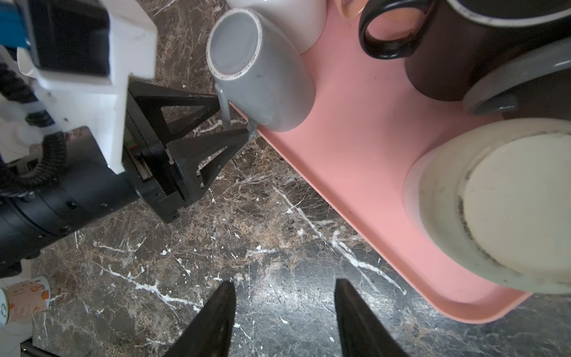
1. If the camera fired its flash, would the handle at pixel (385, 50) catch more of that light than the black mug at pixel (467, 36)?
no
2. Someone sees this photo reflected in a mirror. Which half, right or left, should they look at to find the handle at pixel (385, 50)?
left
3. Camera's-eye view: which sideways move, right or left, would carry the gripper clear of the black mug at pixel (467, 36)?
left
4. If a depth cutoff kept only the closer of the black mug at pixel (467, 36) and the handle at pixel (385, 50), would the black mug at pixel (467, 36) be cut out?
no
